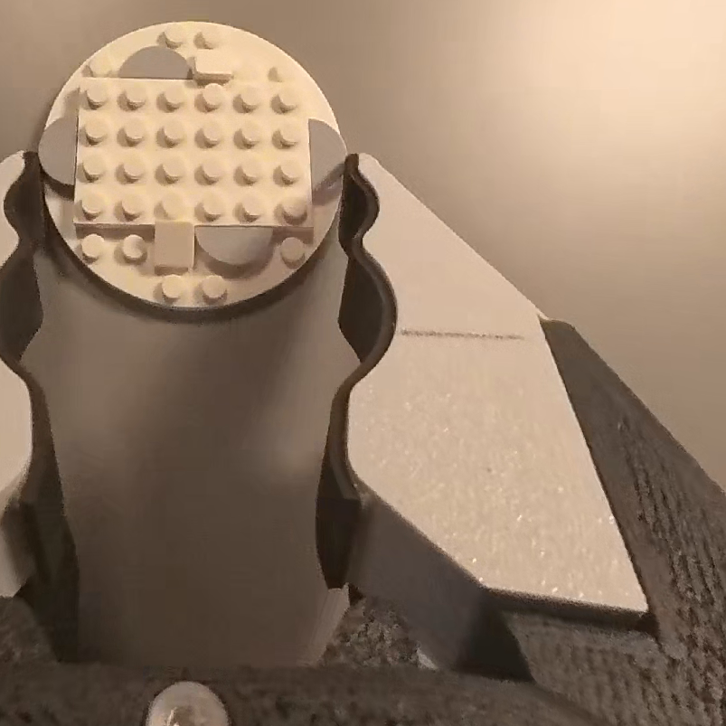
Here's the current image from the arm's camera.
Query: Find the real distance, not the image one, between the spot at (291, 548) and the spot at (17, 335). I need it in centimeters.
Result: 7.0 cm
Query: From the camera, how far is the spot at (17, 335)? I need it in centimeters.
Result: 9.6 cm
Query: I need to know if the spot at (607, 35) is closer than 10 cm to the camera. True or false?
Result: false
